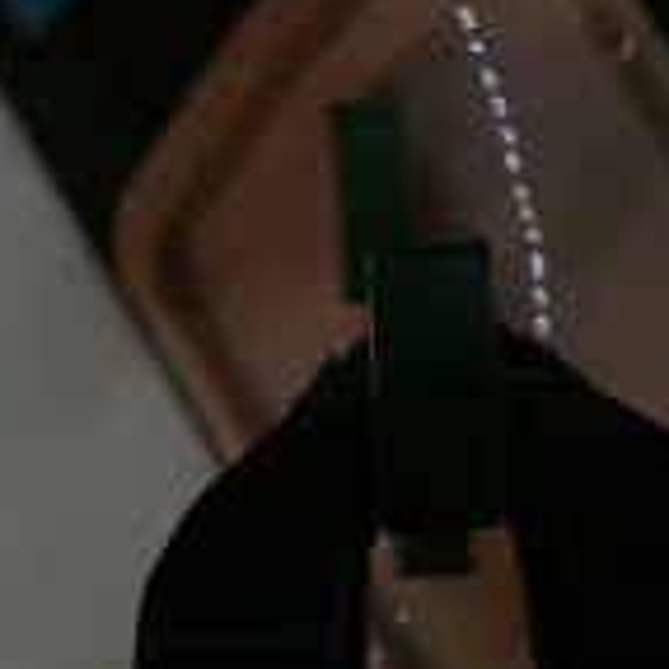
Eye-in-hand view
Input: Estimate the true distance between the pink plate at x=615, y=343 and the spot at pixel x=128, y=49. I need it in mm. Format: JSON
Output: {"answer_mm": 155}
Input: Checking: how far is the spot at pixel x=568, y=49 from the spot at pixel x=357, y=222, in mm? Format: JSON
Output: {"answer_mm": 78}
Input: I wonder if the spot at pixel x=554, y=273 is further away from the camera than the spot at pixel x=44, y=633. Format: JSON
Output: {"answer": false}
Input: What's the distance from my viewpoint to the spot at pixel x=540, y=404, in mm? Format: JSON
Output: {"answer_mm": 106}
Input: What's the distance to the pink plate at x=615, y=343 from the camera position, in mm? Format: JSON
Output: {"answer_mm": 204}
Input: Guess how far the spot at pixel x=128, y=49 is from the lens. I need it in mm. Format: JSON
Output: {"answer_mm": 217}
Input: Can you tell if the spot at pixel x=240, y=30 is more than 100 millimeters away from the camera? Format: JSON
Output: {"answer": true}
Input: Between the spot at pixel x=568, y=49 and the spot at pixel x=357, y=222, which is further from where the shot was taken? Format: JSON
Output: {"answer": "spot at pixel x=568, y=49"}
